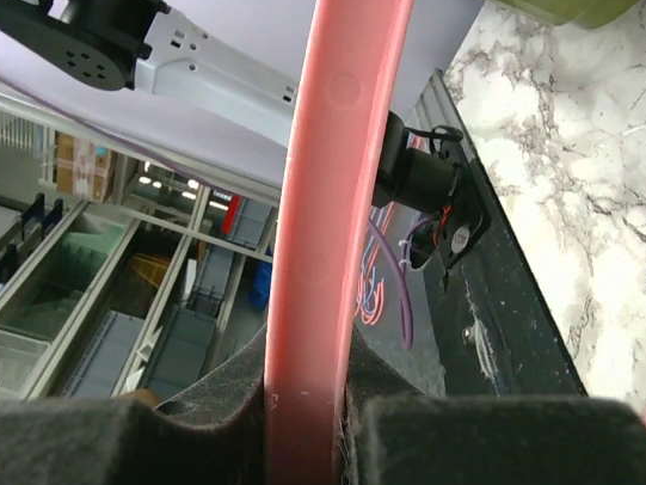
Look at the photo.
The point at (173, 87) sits 0.417 m from the camera.
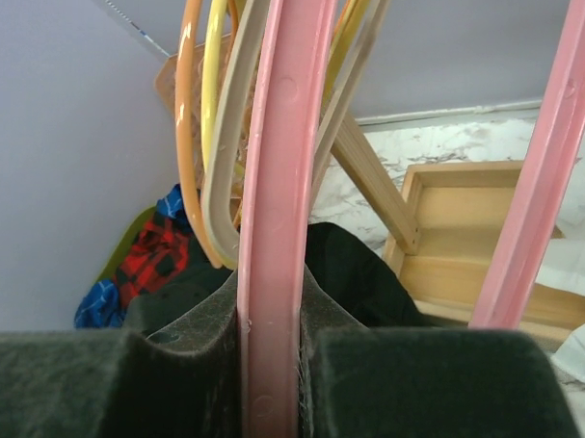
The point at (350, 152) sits 0.415 m from the camera.
